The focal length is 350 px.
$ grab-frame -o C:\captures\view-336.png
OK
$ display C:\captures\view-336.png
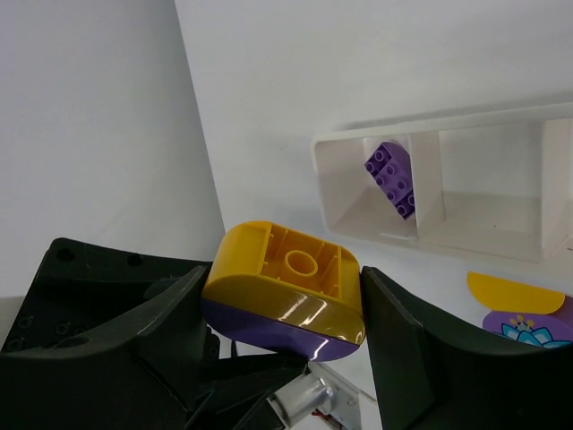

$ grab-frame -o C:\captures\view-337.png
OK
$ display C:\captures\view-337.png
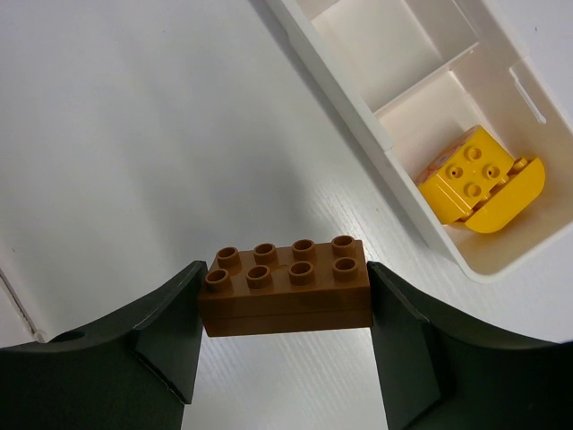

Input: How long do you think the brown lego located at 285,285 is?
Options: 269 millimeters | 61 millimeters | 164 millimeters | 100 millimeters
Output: 61 millimeters
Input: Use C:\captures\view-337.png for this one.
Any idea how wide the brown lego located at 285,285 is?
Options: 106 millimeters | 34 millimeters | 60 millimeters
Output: 34 millimeters
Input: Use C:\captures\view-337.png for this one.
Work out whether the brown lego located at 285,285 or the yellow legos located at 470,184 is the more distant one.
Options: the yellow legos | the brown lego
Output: the yellow legos
